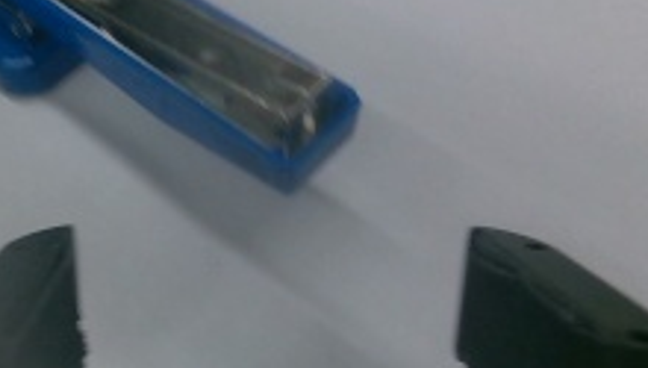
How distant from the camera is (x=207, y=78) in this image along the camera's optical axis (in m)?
0.133

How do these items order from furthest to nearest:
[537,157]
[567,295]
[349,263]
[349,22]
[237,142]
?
[349,22]
[537,157]
[349,263]
[237,142]
[567,295]

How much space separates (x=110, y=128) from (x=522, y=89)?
110 millimetres

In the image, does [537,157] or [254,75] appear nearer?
[254,75]

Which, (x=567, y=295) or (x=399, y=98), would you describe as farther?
(x=399, y=98)

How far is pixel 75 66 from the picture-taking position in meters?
0.171

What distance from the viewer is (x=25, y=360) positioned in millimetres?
66

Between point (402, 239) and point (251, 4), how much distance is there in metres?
0.087

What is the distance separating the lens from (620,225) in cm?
16.3

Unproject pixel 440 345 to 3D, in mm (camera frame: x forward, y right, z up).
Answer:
(141, 24, -35)

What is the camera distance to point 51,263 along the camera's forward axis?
0.264 feet

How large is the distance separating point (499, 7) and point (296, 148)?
9.9 cm

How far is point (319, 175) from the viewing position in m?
0.163

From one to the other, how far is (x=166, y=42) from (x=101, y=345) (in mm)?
68

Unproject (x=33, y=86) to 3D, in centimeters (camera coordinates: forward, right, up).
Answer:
(16.4, -7.8, 2.7)

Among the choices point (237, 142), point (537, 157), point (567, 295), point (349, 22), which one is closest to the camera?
point (567, 295)

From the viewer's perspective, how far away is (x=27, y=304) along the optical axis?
0.231ft

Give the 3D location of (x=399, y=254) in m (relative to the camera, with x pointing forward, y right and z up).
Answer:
(0.153, 0.017, -0.017)

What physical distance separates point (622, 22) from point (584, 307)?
146 mm

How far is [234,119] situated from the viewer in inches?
5.04

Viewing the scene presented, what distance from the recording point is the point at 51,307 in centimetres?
7.4

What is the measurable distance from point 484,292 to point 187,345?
70 millimetres

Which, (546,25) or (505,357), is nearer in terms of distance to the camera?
(505,357)
